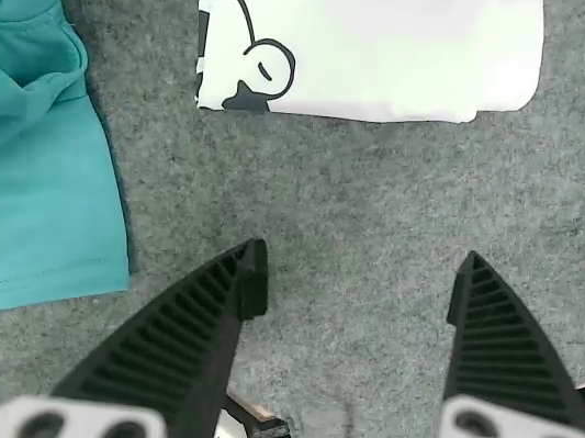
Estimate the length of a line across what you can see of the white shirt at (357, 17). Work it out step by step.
Real size ≈ 15.8 cm
Edges: (199, 17), (543, 17)
Size in pixels = 543 - 199 = 344 px
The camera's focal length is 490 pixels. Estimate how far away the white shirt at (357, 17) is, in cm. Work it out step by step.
Depth = focal length × real size / size in pixels = 490 × 15.8 / 344 = 22.5 cm
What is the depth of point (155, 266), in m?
0.260
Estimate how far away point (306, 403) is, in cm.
28.4
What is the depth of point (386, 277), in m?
0.274
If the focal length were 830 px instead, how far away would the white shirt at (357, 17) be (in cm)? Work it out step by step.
Depth = focal length × real size / size in pixels = 830 × 15.8 / 344 = 38.1 cm
